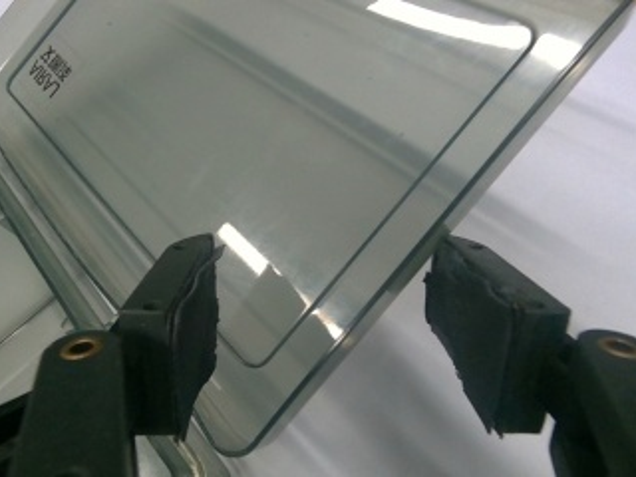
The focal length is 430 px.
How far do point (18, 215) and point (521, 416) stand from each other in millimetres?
136

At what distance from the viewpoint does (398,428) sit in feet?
0.400

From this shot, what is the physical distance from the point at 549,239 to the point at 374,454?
0.084 metres

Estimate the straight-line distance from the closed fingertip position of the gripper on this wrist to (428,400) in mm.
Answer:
51

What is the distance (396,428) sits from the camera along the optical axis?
0.122 meters

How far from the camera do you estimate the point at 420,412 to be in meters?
0.123

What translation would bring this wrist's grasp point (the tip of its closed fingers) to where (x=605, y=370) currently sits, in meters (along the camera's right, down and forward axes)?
(0.036, 0.010, -0.055)

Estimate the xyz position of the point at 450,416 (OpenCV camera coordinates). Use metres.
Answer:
(0.036, 0.049, 0.121)

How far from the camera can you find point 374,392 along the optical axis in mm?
127

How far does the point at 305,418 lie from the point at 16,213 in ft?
0.343

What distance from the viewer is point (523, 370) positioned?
68 mm

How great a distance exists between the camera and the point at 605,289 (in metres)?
0.131

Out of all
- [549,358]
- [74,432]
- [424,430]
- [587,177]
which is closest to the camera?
[74,432]

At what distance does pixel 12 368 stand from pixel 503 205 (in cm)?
17.6

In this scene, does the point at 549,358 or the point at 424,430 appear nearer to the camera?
the point at 549,358

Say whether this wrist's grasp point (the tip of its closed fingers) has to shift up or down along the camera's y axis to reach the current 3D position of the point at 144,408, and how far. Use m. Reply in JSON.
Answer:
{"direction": "down", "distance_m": 0.020}

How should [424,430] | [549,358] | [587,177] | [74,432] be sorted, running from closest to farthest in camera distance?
[74,432]
[549,358]
[424,430]
[587,177]

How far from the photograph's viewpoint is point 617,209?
0.142 metres

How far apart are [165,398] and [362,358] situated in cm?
7.6

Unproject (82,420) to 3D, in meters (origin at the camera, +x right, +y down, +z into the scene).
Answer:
(-0.028, 0.021, 0.048)

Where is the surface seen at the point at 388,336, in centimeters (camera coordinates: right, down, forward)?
(2.1, 3.0, 13.3)

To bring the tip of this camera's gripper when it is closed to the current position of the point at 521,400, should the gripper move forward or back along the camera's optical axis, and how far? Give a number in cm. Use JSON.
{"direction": "back", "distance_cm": 4.3}

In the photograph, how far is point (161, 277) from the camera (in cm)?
7.4

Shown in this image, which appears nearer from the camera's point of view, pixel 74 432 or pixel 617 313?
pixel 74 432

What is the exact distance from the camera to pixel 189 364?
0.072 meters

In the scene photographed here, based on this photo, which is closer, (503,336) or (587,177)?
(503,336)
